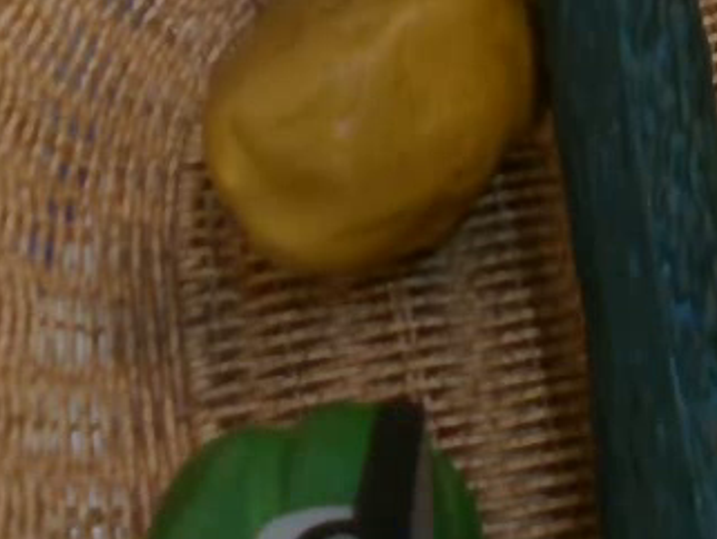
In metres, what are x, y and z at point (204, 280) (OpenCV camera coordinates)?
(-0.038, 0.003, 0.338)

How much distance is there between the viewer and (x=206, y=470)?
0.268m

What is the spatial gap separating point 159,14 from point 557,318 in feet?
0.428

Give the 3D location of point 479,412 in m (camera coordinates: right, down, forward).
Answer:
(0.028, 0.033, 0.316)

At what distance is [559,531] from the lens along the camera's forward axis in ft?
0.993

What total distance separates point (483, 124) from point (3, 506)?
12.9 centimetres

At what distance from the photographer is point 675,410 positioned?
26.0 centimetres

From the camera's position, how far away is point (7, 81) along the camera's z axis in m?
0.325

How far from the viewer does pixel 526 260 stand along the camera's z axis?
326 millimetres

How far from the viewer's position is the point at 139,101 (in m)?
0.351

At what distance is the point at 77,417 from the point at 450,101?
114 millimetres

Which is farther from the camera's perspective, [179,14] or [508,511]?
[179,14]

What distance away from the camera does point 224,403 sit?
327 mm

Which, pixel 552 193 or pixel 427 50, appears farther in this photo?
pixel 552 193

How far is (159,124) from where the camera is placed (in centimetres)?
35.1

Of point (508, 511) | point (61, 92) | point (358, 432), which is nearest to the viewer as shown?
point (358, 432)

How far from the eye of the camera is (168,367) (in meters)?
0.330

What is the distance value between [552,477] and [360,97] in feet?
0.321

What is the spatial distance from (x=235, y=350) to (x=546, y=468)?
0.080m

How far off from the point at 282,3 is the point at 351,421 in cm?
9.6

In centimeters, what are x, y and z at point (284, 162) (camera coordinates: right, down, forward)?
(-1.5, -2.2, 28.3)

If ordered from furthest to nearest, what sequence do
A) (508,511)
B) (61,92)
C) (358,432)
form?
(61,92)
(508,511)
(358,432)

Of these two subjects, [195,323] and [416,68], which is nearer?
[416,68]
